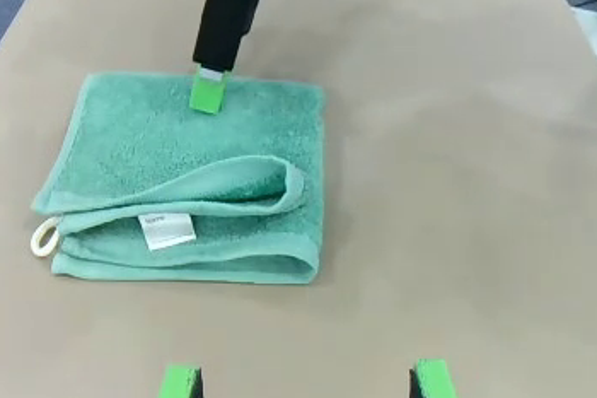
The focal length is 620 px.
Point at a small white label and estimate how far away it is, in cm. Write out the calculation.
Position in the image: (162, 228)
Edge pixels: (144, 234), (190, 222)
Apparent size = √((190 − 144)² + (234 − 222)²) = 48 px
True size ≈ 3.2 cm
Depth = focal length × true size / apparent size = 620 × 3.2 / 48 = 41.3 cm
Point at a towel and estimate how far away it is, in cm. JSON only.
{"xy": [243, 168], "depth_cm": 39.4}
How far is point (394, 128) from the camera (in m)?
0.486
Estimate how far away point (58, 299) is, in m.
0.364
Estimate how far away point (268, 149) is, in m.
0.443
